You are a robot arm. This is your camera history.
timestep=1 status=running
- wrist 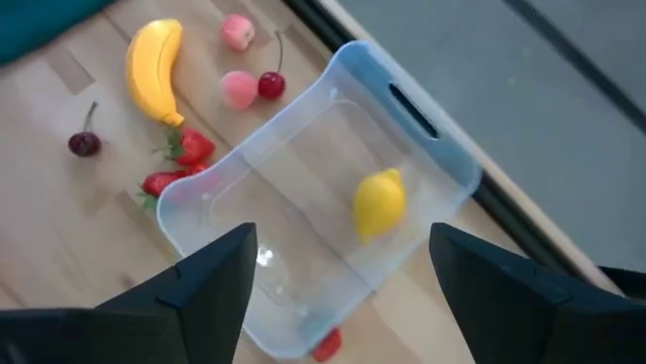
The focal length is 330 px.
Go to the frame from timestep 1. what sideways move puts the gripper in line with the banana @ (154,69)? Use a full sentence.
The lateral shift required before the jaws line up with the banana @ (154,69) is 15.2 centimetres left.

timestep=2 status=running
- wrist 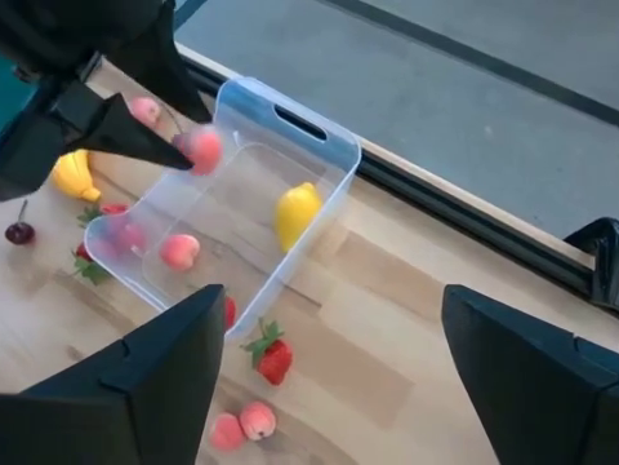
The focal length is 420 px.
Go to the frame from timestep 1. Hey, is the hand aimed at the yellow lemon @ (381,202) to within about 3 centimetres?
No.

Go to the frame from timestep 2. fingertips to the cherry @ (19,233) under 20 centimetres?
No.

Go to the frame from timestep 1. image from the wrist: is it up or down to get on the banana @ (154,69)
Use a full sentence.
To line up on the banana @ (154,69), the camera view shows the gripper should go up.

